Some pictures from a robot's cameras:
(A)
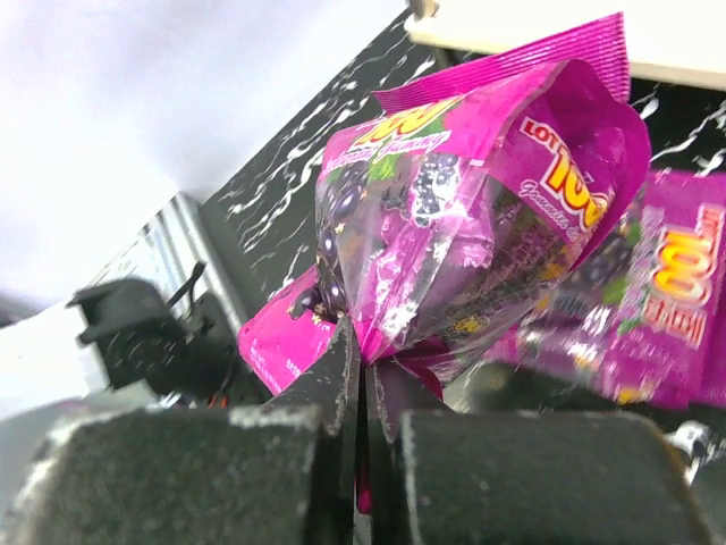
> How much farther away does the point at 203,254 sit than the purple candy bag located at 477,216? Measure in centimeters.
Approx. 44.5 cm
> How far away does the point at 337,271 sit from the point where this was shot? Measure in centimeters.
Approx. 14.2 cm
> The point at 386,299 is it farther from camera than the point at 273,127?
No
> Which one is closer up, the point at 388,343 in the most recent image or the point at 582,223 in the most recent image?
The point at 388,343 in the most recent image
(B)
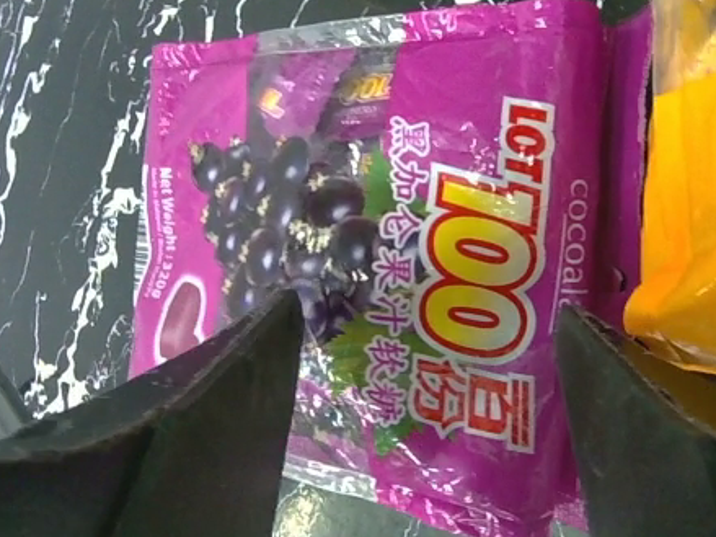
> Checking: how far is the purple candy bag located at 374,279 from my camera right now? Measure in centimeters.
Approx. 14.8 cm
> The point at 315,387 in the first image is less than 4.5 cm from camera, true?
No
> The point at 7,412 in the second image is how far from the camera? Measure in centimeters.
Approx. 44.4 cm
